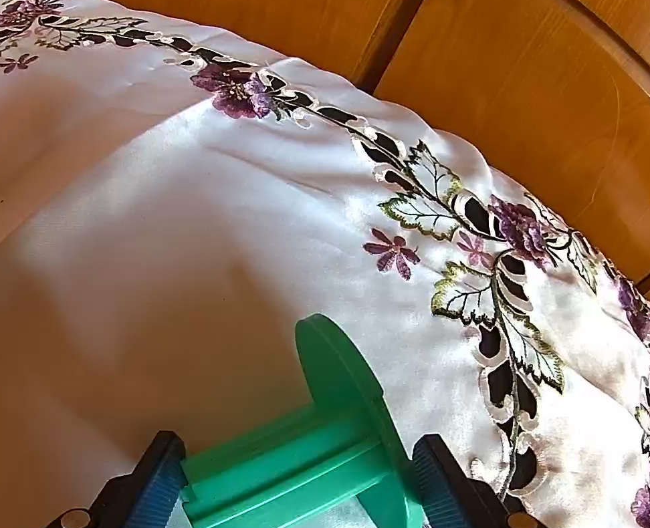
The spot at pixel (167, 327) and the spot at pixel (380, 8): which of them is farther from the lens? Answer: The spot at pixel (380, 8) is the more distant one.
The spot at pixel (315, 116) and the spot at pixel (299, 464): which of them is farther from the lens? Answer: The spot at pixel (315, 116) is the more distant one.
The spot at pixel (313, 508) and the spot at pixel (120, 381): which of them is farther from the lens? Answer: The spot at pixel (120, 381) is the more distant one.
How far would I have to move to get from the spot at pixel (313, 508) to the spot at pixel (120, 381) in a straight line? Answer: I get 69 mm.
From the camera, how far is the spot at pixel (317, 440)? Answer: 96 mm from the camera.
